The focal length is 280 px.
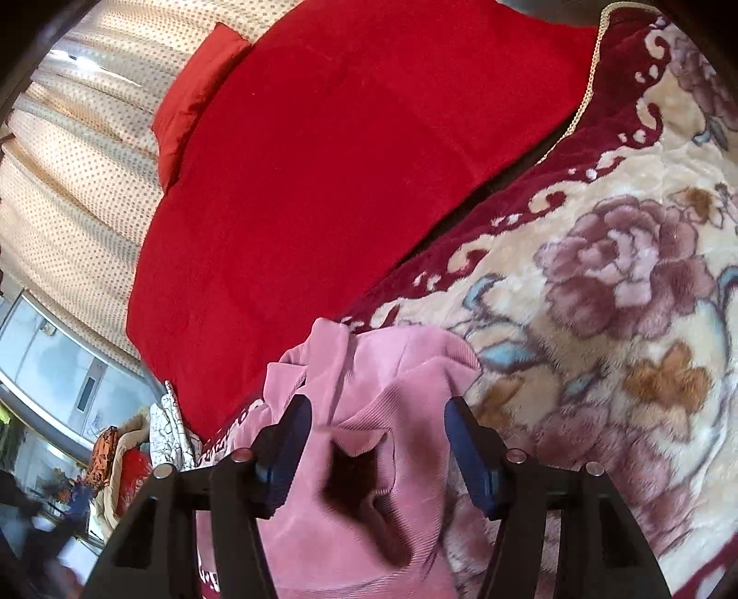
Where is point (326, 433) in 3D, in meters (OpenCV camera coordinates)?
(-0.027, 0.062, 0.151)

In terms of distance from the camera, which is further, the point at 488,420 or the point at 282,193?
the point at 282,193

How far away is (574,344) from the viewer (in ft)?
0.461

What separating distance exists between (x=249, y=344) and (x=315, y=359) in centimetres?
31.3

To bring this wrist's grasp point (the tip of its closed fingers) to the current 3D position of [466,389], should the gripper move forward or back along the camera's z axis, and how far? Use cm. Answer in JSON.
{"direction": "forward", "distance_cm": 5.5}

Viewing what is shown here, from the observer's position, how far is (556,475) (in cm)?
6.5

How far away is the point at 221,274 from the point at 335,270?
0.266 meters

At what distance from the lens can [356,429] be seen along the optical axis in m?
0.155

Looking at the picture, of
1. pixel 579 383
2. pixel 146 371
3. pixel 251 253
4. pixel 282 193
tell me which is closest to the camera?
pixel 579 383

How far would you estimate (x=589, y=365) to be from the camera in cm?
12.7

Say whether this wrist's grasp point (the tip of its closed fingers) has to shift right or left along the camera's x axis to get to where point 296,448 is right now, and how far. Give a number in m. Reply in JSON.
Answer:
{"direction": "left", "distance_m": 0.029}

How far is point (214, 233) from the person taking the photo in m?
0.478

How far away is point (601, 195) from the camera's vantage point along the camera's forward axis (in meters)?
0.168

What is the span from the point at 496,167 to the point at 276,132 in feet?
1.134

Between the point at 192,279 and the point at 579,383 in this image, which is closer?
the point at 579,383

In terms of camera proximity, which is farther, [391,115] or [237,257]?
[237,257]

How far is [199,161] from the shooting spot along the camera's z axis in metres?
0.433

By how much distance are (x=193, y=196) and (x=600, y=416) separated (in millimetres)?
696

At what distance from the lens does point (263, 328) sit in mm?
499

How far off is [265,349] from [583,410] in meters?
0.507

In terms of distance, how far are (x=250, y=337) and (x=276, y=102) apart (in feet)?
1.442

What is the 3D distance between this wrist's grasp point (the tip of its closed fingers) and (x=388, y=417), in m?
0.031

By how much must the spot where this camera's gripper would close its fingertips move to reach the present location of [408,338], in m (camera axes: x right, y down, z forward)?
(0.025, -0.026, 0.079)

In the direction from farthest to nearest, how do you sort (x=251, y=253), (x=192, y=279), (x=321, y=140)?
(x=192, y=279), (x=251, y=253), (x=321, y=140)

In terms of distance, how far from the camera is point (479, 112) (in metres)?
0.267

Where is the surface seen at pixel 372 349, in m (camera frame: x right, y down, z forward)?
(-0.001, 0.022, 0.246)

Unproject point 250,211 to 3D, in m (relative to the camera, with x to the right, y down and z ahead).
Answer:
(-0.218, -0.199, 0.436)
